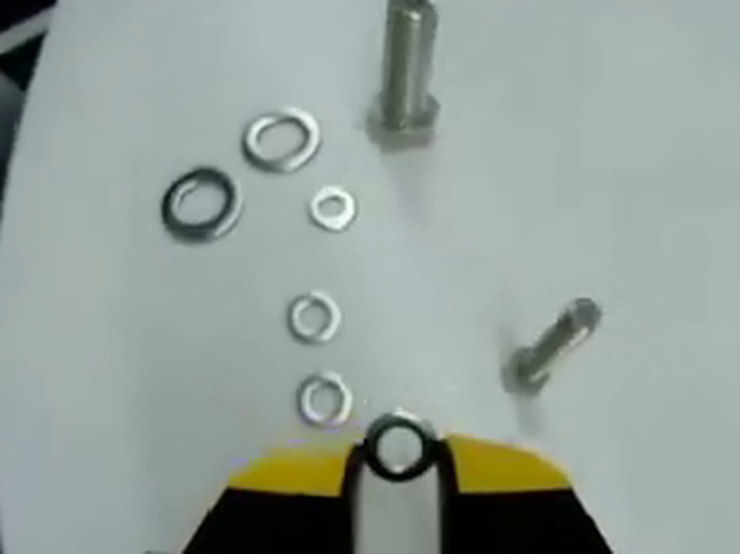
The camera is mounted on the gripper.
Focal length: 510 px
1. At a 0.07 metres opening, is the small washer @ [292, 116] narrow enough for the gripper fingers? True or false?
true
2. If the small steel bolt @ [526, 374] were picked up and set down at the small washer @ [292, 116], which way would it have moved across the image: left or right?
left
